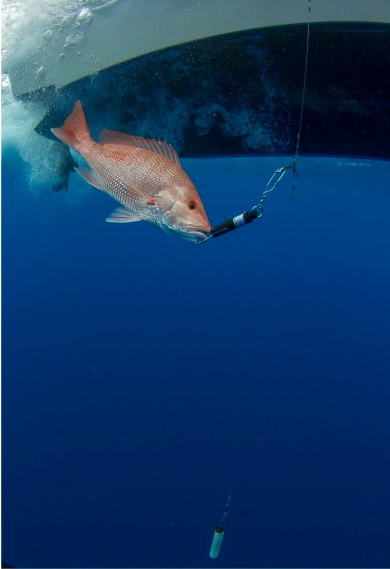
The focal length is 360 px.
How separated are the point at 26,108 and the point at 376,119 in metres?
6.31

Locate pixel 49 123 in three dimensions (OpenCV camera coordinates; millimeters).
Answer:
(-2682, -2980, 6586)

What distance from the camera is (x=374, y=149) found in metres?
6.16

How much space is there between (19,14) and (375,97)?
217 inches

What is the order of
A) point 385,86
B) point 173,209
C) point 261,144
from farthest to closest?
point 261,144 > point 385,86 > point 173,209

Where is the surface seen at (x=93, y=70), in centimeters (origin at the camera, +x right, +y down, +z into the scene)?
(-142, -298, 498)

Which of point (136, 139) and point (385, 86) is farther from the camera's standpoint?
point (385, 86)

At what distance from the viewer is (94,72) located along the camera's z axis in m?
5.01

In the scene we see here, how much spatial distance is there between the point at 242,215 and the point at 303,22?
10.3 ft

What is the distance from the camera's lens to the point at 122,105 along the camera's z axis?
5723mm

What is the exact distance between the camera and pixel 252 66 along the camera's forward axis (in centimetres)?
462

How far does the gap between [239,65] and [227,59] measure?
19 cm

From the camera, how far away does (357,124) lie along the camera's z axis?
17.9ft

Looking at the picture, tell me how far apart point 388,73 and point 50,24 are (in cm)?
484

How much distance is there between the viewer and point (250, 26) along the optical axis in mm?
4051

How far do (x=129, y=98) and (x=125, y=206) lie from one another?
3814 mm

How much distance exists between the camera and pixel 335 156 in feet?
21.6

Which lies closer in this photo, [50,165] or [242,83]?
[242,83]

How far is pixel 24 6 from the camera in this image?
17.8 feet

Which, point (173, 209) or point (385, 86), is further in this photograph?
point (385, 86)

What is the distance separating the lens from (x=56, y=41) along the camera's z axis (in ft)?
17.3

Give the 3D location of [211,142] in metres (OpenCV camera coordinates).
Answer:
(0.30, -2.53, 6.35)

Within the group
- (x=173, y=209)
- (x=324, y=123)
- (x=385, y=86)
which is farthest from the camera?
(x=324, y=123)
